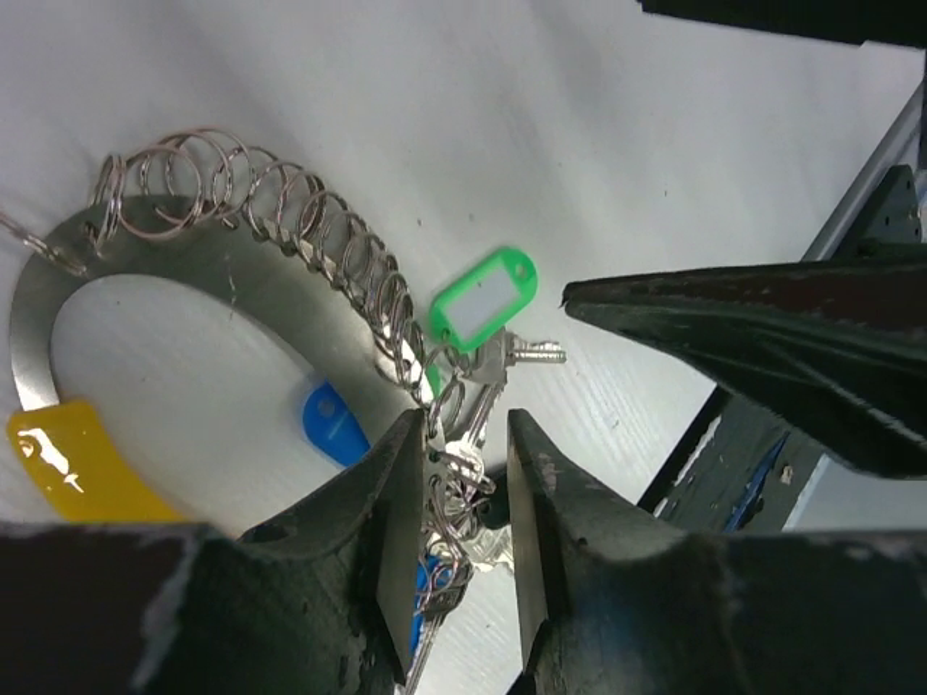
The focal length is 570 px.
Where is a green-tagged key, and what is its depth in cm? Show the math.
Pixel: (497, 288)
Endpoints: (464, 276), (505, 323)
Size in the image = √((505 - 464)² + (323 - 276)²) = 62 px
True size ≈ 2.3 cm
Depth = focal length · true size / size in the image = 570 · 2.3 / 62 = 21.1 cm
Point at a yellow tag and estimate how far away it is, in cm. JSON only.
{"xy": [63, 445], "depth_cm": 12.9}
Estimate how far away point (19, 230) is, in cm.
12.3
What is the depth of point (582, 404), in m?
0.24
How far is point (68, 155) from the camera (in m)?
0.13
